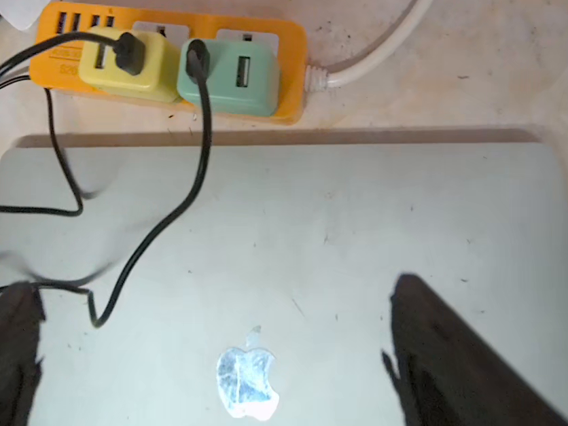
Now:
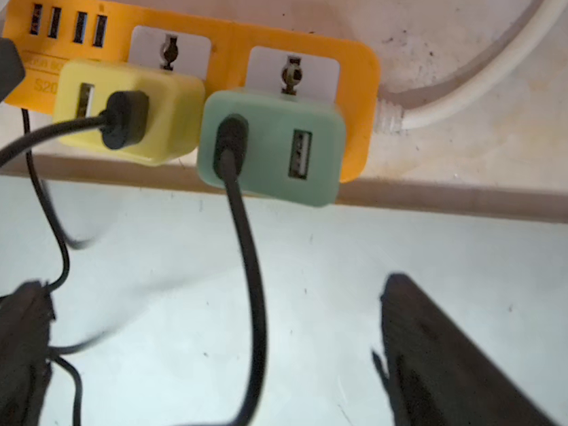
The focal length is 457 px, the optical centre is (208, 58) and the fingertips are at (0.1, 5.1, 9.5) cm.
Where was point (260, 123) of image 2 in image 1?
[216, 51]
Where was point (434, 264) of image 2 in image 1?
[358, 181]
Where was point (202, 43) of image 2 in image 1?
[182, 30]
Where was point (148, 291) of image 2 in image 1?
[144, 225]
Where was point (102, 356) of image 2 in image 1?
[108, 283]
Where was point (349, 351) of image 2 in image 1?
[299, 256]
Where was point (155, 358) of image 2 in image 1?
[150, 279]
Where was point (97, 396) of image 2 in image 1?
[103, 317]
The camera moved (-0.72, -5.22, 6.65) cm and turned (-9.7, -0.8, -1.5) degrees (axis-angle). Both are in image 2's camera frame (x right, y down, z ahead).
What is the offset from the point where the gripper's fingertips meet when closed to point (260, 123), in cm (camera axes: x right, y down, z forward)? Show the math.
In image 1: (216, 51)
Lens distortion: small
Corrected for the turn = (216, 51) rotated by (9.7, 0.8, 1.5) degrees = (224, -27)
Disparity in y = -27 − 123 = -150 px
Pixels from centre = -27 − 58 = -85 px
Depth = (focal length × move down − pixels from centre × move ahead) ÷ disparity = (457 × (-5.22) − (-85) × 6.65) ÷ (-150) = (-2385.54 − (-565.25)) ÷ (-150) = -1820.29 ÷ (-150) = 12.1 cm
Right of the camera = (x − centre x) × depth ÷ focal length = (260 − 208) × 12.1 ÷ 457 = 1.4 cm
Down from the camera = (y − centre y) × depth ÷ focal length = (123 − 58) × 12.1 ÷ 457 = 1.7 cm
Offset = (right, down, depth) − fingertips = (1.4, 1.7, 12.1) − (0.1, 5.1, 9.5) = (1.3, -3.4, 2.6) cm
Would the fingertips close on that exact spot? no
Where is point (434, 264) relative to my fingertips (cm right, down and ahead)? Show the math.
In image 1: (358, 181)
Lens distortion: small
Corrected for the turn = (358, 181) rotated by (9.7, 0.8, 1.5) degrees = (358, 105)
Disparity in y = 105 − 264 = -159 px
Pixels from centre = 105 − 58 = 47 px
Depth = (focal length × move down − pixels from centre × move ahead) ÷ disparity = (457 × (-5.22) − 47 × 6.65) ÷ (-159) = (-2385.54 − 312.55) ÷ (-159) = -2698.09 ÷ (-159) = 17.0 cm
Right of the camera ≈ 8.4 cm
Down from the camera ≈ 7.2 cm
Offset = (right, down, depth) − fingertips = (8.4, 7.2, 17.0) − (0.1, 5.1, 9.5) = (8.3, 2.1, 7.5) cm
Would the fingertips close on that exact spot? no
